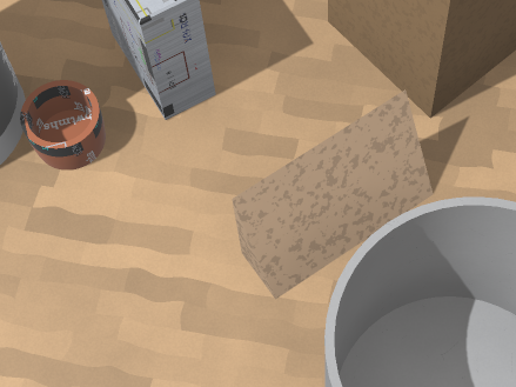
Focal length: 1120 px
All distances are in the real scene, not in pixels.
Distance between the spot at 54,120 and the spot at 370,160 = 13.1 cm
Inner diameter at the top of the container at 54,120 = 2.5 cm
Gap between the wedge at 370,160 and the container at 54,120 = 7.0 cm
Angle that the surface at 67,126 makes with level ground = 0°
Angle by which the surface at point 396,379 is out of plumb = 90°
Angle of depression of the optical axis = 64°
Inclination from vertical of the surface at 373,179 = 25°
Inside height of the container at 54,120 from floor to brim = 1.8 cm
